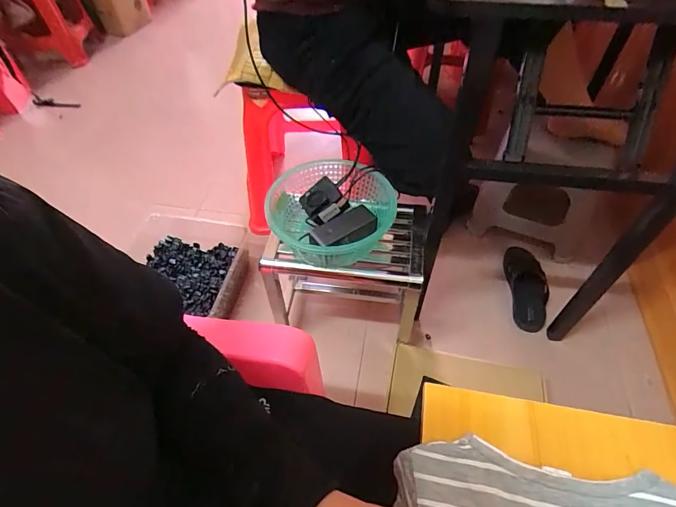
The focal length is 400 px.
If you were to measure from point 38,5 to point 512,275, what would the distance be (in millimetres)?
2446

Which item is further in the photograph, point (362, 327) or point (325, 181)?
point (362, 327)

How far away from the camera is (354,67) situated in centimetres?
76.0

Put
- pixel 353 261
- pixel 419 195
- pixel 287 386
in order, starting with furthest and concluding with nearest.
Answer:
pixel 419 195 → pixel 353 261 → pixel 287 386

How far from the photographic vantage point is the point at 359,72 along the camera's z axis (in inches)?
30.10

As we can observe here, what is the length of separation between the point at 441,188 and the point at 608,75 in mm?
998

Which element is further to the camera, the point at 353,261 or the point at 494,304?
the point at 494,304

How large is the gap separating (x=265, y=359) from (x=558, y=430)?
303 millimetres

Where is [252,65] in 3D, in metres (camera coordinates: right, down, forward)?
(-0.194, -0.426, 0.900)

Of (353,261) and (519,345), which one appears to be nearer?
(353,261)

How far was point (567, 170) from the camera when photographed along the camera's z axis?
634 millimetres

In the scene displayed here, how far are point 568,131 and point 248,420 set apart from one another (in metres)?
1.062

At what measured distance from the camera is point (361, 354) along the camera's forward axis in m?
0.976

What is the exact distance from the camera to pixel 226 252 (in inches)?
43.27

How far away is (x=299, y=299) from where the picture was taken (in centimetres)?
106.2

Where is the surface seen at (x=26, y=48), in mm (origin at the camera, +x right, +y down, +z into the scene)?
(-1655, -1088, 2110)

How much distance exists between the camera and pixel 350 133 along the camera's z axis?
862 millimetres

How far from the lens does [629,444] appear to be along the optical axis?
1.232 feet

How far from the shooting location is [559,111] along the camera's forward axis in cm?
60.5

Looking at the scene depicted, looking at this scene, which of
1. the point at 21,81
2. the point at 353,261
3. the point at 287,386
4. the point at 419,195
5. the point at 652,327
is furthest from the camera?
the point at 21,81

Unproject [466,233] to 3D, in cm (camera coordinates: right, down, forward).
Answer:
(39.1, -6.2, 120.5)

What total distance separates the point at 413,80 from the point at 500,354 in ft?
2.258

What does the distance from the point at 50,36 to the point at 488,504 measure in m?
2.666
